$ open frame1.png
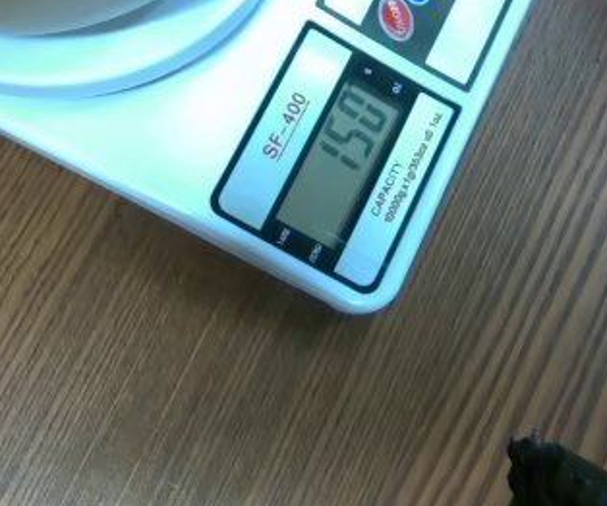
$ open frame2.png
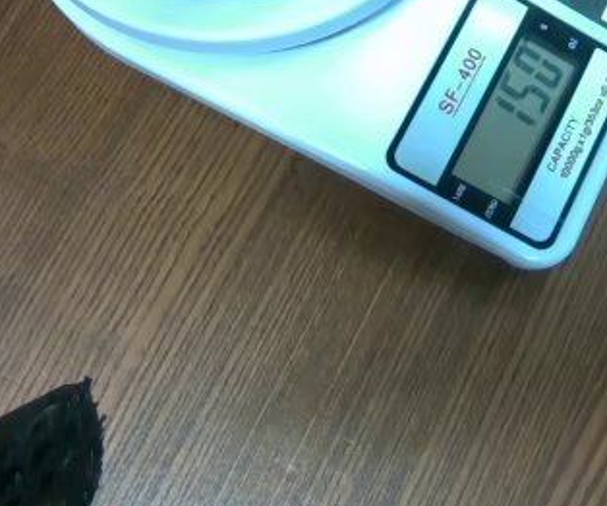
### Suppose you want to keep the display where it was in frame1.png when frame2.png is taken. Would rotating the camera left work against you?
yes

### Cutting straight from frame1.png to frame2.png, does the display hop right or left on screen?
right

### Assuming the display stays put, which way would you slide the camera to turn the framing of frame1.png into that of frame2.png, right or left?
left

